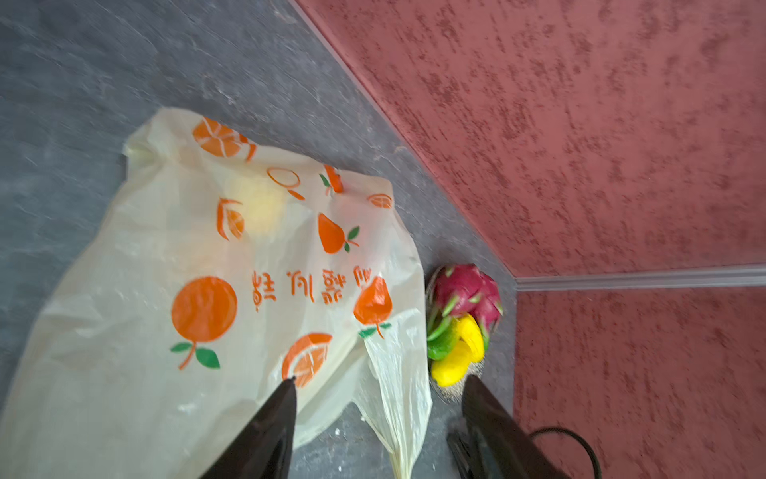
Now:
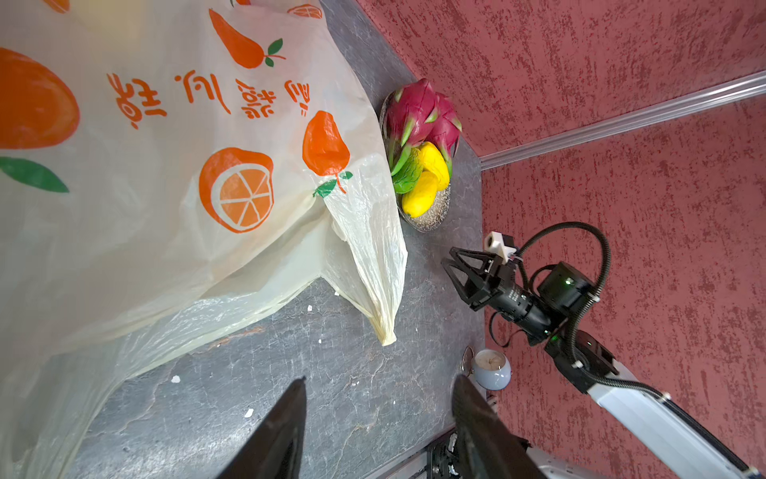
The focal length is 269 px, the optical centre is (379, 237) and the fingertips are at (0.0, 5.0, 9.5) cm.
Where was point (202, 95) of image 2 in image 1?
[300, 291]
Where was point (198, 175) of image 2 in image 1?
[284, 355]
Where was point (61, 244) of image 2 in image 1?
[206, 406]
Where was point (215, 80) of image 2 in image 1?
[311, 279]
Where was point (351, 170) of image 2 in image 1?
[391, 322]
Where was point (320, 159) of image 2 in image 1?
[366, 311]
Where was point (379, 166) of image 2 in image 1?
[416, 320]
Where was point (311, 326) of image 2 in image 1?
[335, 451]
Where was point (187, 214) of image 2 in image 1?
[271, 384]
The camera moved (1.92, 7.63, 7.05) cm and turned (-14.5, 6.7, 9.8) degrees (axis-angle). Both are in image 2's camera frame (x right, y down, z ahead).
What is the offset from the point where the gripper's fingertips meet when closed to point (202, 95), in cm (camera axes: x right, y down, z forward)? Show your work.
Match in image 1: (300, 291)
Lens distortion: small, but non-square pixels can throw off triangulation
Depth by eye: about 16.9 cm
Right of the camera: about -11.2 cm
Down from the camera: about -8.4 cm
From the fingertips = (right, down, depth) - fingertips = (-11.2, -8.4, 16.9) - (0.0, 5.0, 9.5) = (-11.2, -13.4, 7.4) cm
Between the fingers? no
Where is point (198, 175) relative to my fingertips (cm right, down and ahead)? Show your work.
Match in image 1: (284, 355)
Lens distortion: small, but non-square pixels can throw off triangulation
Depth by eye: about 15.6 cm
Right of the camera: about -10.6 cm
Down from the camera: about -3.4 cm
From the fingertips = (right, down, depth) - fingertips = (-10.6, -3.4, 15.6) - (0.0, 5.0, 9.5) = (-10.6, -8.4, 6.1) cm
Between the fingers? no
